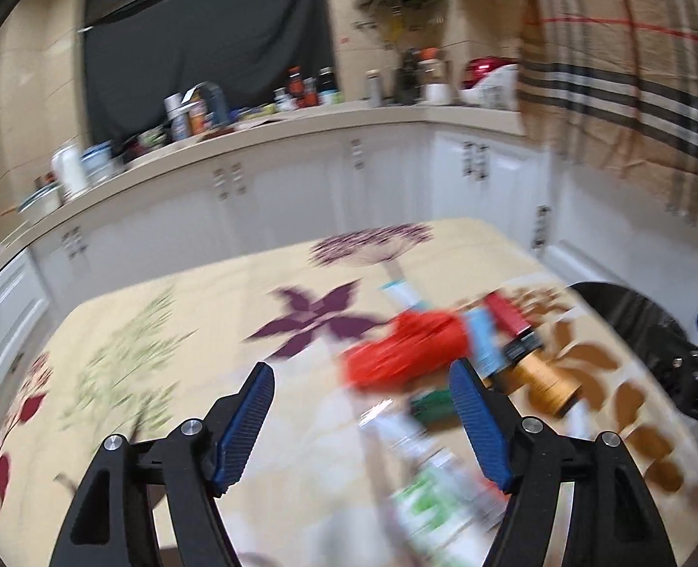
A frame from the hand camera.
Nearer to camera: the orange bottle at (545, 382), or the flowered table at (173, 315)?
The orange bottle is nearer.
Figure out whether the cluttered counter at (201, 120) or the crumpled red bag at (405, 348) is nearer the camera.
That would be the crumpled red bag.
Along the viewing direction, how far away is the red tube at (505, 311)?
It's roughly 0.234 meters from the lens.
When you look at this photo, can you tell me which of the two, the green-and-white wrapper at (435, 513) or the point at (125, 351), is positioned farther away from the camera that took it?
I'd go with the point at (125, 351).
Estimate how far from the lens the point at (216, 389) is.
About 0.228 meters from the camera.
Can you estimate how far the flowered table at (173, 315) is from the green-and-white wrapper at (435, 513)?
Roughly 0.353 meters in a straight line.
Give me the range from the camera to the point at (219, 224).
1.048 meters.
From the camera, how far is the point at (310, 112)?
Roughly 1.400 meters.
